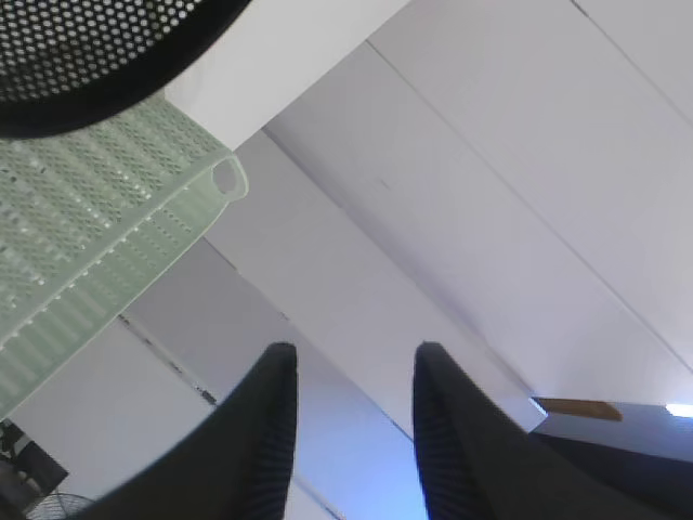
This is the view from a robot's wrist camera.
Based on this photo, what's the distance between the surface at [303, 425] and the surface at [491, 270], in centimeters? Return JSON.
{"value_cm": 72.6}
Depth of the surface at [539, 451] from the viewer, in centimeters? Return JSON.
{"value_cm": 7.8}
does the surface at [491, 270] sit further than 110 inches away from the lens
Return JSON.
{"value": false}
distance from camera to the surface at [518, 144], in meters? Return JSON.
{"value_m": 1.054}
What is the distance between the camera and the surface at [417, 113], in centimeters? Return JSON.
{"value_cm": 119.6}
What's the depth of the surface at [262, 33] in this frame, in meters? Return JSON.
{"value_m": 0.454}
